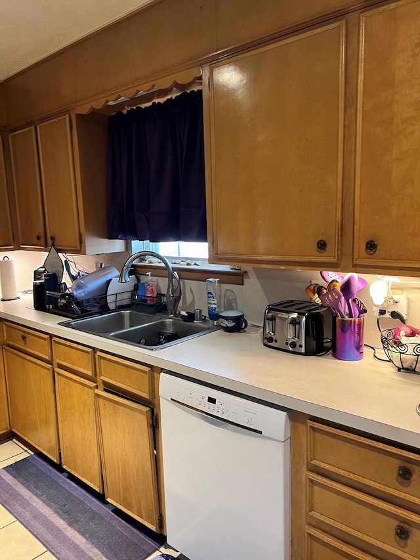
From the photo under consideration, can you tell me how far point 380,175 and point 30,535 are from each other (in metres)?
2.24

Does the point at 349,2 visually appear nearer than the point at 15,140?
Yes

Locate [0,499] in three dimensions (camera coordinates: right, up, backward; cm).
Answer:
(-115, -121, -231)

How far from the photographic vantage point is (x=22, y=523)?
6.95ft

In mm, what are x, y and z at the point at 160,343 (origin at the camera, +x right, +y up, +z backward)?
(-270, -347, -2279)

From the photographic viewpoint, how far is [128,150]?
101 inches

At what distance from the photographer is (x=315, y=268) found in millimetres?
1609

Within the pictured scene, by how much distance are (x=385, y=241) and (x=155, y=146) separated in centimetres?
147

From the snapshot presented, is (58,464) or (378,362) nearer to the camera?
(378,362)

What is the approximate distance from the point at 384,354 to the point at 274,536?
2.54 ft

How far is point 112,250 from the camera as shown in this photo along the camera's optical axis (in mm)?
2793

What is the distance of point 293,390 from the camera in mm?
1369

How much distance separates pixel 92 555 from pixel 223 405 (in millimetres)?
1063

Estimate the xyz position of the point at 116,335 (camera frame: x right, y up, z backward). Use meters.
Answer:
(-0.48, -0.28, -2.14)

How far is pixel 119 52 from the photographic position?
2.12 meters

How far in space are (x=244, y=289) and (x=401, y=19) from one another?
1.30m

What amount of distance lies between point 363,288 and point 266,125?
0.78m

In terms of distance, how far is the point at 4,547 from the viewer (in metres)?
1.97

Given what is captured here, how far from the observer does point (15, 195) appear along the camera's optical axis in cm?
308

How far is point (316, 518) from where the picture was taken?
1326mm

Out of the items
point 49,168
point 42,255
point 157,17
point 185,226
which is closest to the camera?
point 157,17

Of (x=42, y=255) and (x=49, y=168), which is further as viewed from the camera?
(x=42, y=255)

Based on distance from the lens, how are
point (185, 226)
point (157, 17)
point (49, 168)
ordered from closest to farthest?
point (157, 17), point (185, 226), point (49, 168)
